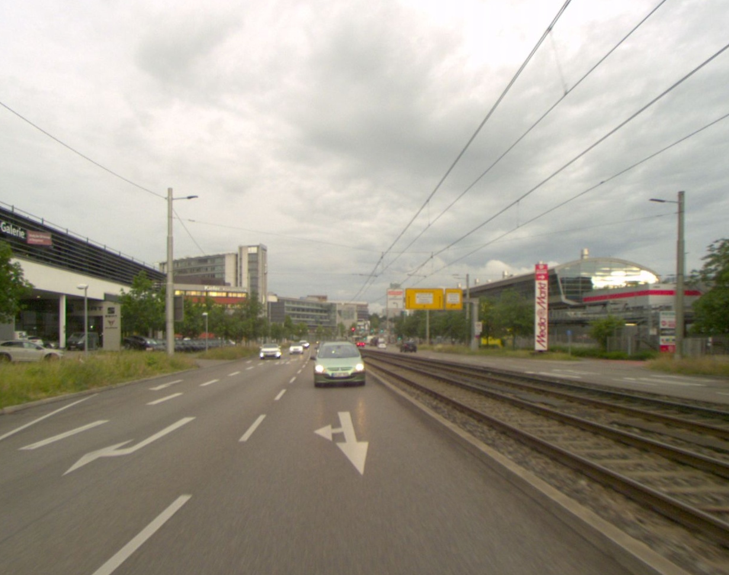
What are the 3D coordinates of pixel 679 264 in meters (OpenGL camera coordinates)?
(20.12, 1.28, -36.79)

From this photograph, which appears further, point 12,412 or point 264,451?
point 12,412

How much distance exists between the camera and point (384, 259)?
35.0 m

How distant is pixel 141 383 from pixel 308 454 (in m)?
17.0

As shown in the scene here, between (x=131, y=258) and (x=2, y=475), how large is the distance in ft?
249

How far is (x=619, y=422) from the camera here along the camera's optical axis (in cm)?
1109

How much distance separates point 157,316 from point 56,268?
35.7 ft

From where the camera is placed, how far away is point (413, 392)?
55.6ft

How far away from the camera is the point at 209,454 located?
7.82 m

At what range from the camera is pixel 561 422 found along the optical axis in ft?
33.6

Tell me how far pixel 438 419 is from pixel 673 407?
21.4 feet

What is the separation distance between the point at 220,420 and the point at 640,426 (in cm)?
846

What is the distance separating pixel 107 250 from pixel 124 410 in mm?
60259

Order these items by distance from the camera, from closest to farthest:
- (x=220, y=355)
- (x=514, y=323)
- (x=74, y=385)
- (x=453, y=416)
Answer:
(x=453, y=416) → (x=74, y=385) → (x=220, y=355) → (x=514, y=323)

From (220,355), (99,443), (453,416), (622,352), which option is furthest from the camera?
(622,352)

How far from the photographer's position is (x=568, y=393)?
17.1 metres

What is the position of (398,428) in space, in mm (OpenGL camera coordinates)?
(572, -2613, -9744)

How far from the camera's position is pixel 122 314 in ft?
168

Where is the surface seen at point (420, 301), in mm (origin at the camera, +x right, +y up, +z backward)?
(6734, -2179, -70901)

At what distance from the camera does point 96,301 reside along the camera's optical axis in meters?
65.8

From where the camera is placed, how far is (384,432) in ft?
30.7

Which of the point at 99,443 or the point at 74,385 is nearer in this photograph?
the point at 99,443

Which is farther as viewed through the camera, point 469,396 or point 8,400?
point 469,396
